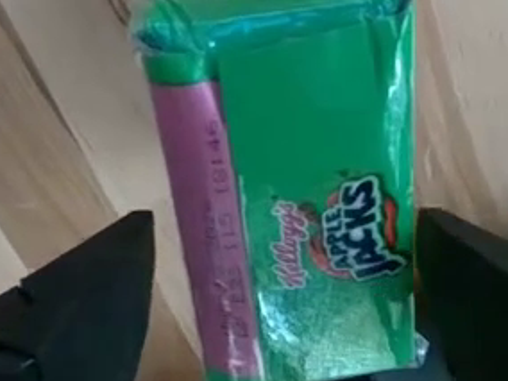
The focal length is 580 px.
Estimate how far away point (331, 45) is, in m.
0.08
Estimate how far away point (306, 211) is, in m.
0.09
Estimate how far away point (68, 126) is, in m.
0.21
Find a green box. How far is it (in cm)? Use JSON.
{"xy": [279, 176], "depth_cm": 8.9}
